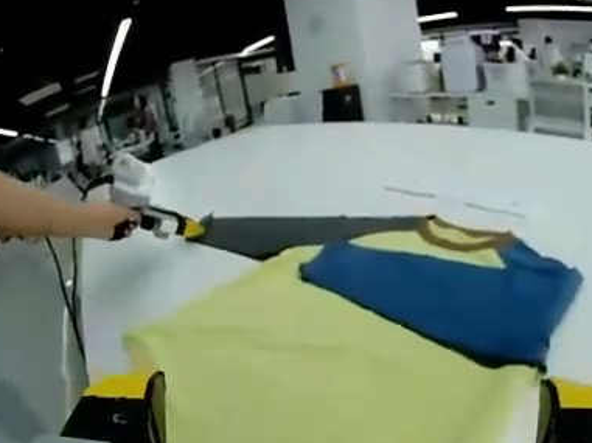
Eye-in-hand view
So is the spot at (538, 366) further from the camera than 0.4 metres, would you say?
no

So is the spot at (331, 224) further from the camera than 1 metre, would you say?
no

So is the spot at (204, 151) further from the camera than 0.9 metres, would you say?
yes

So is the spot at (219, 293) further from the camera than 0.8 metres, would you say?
no

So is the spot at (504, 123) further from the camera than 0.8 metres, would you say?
yes

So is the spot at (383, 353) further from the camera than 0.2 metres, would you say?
yes

